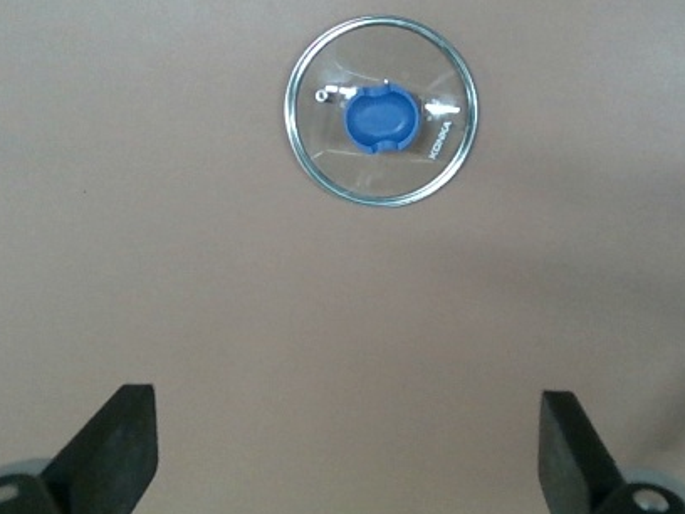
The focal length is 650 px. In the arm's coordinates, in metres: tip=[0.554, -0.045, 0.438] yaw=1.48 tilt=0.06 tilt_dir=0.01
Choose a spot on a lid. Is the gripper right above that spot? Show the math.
Lid: pixel (381, 98)
Spot straight below the gripper: (375, 178)
Offset right in the picture ≈ 0.008 m
Offset up in the picture ≈ 0.074 m
Picture right, in the arm's axes = (cos(yaw), sin(yaw)) = (cos(1.48), sin(1.48)) = (0.091, 0.996)
Picture up, in the arm's axes = (-sin(yaw), cos(yaw)) = (-0.996, 0.091)
Move = offset right × picture right + offset up × picture up = 0.008 × (0.091, 0.996) + 0.074 × (-0.996, 0.091) = (-0.073, 0.015) m
New position = tip + move = (0.554, -0.045) + (-0.073, 0.015) = (0.481, -0.030) m
Length of the move = √((-0.073)² + 0.015²) = 0.075 m
Lined up (within 0.02 m)? 0.075 ≥ 0.02, so no
